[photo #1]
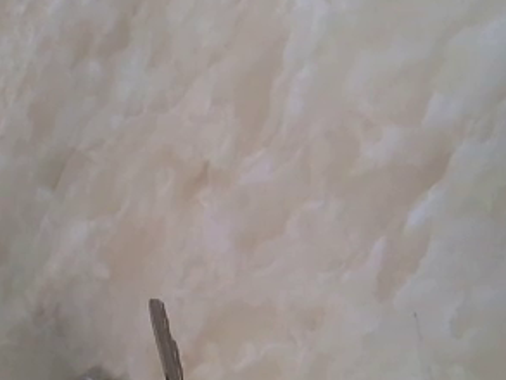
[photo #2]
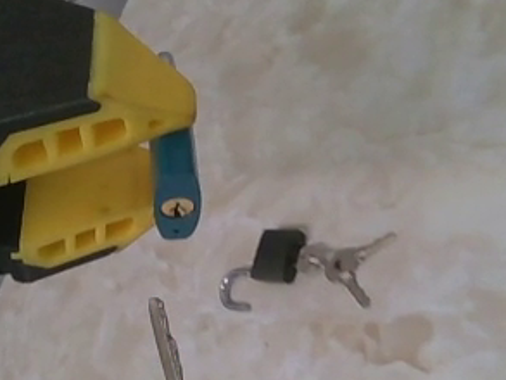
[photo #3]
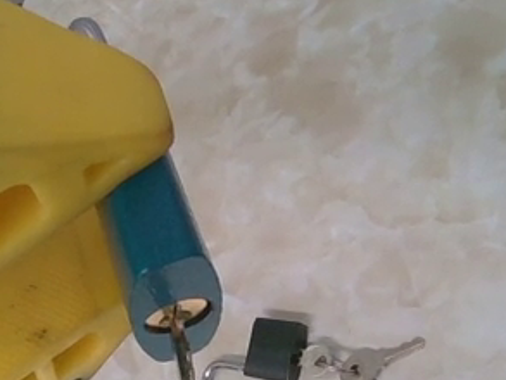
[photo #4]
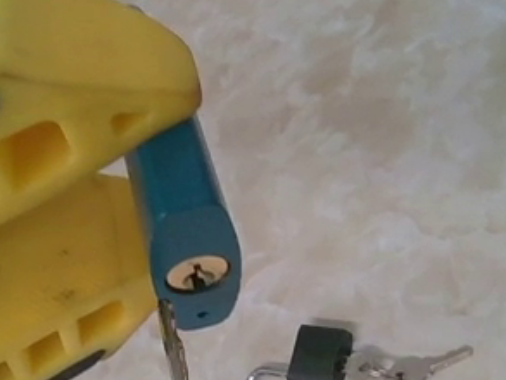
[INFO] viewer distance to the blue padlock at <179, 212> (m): 0.099
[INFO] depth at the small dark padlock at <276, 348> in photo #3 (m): 0.345
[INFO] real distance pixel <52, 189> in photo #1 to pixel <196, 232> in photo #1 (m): 0.149
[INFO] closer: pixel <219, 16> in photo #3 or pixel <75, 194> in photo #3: pixel <75, 194> in photo #3
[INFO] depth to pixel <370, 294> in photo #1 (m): 0.228
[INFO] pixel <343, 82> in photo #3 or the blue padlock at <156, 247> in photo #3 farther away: pixel <343, 82> in photo #3
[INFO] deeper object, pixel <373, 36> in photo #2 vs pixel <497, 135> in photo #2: pixel <373, 36> in photo #2
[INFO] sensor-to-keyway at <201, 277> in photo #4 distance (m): 0.114
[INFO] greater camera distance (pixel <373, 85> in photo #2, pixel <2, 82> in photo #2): pixel <373, 85> in photo #2
